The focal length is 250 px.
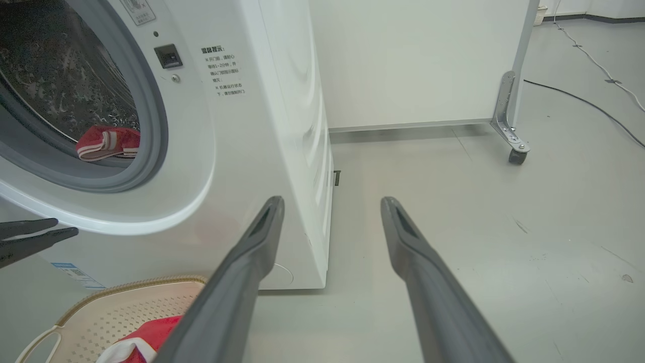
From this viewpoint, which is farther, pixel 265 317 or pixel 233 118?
pixel 265 317

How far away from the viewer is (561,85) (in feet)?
3.403

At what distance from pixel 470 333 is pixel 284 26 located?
34.0cm

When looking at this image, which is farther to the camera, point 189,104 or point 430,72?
point 430,72

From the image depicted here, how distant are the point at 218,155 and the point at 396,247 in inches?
9.60

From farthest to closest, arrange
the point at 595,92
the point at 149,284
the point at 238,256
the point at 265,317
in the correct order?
the point at 595,92
the point at 265,317
the point at 149,284
the point at 238,256

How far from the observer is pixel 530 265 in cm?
47.1

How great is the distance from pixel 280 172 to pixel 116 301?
1.242 feet

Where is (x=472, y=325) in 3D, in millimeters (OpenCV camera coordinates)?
(34, 33, 56)

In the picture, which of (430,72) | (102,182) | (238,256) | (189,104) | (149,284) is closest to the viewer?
(238,256)

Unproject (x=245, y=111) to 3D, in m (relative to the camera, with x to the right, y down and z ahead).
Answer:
(-0.075, -0.067, 0.244)

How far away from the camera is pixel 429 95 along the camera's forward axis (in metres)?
0.756

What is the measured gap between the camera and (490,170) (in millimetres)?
700

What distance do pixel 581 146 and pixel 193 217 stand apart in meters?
1.049

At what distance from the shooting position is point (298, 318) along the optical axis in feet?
1.484

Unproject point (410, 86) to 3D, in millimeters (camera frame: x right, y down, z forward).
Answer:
(268, -279, 746)

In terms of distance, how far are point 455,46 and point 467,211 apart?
43.9 cm

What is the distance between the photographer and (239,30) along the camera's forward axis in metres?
0.200

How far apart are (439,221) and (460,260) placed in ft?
0.352

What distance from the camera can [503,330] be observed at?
393mm

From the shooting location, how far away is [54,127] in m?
0.378

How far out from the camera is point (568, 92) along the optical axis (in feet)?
3.238
